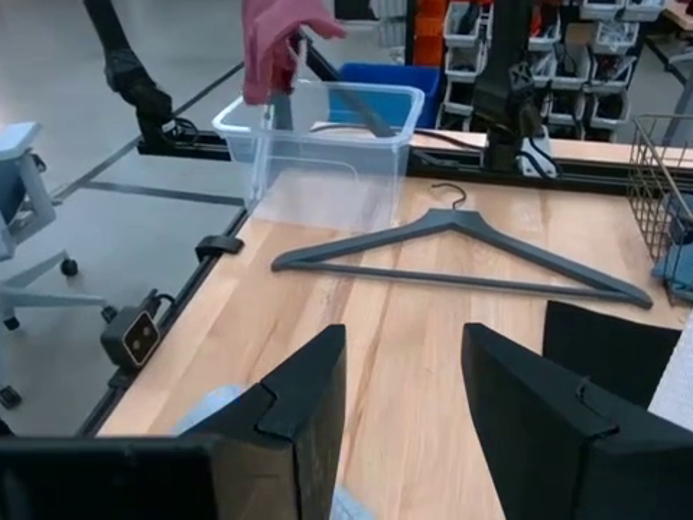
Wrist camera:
Question: please estimate depth for the bin at (319, 136)
Tell me briefly.
Answer: That's 568 millimetres.

Question: please estimate depth for point (55, 198)
Tell me briefly.
Answer: That's 2535 millimetres.

Question: please estimate depth for point (454, 260)
Tell me briefly.
Answer: That's 603 millimetres.

